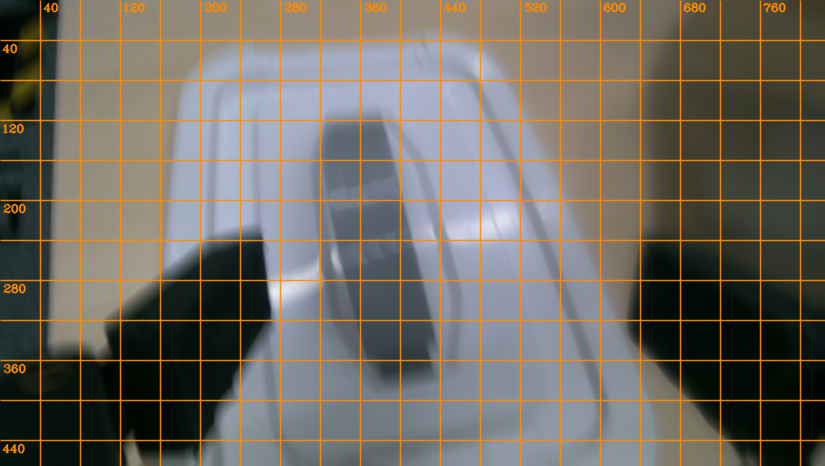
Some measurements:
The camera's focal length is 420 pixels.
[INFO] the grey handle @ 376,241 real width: 1.0 in
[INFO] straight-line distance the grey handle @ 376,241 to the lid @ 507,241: 2.8 in
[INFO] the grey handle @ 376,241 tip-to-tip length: 3.9 in
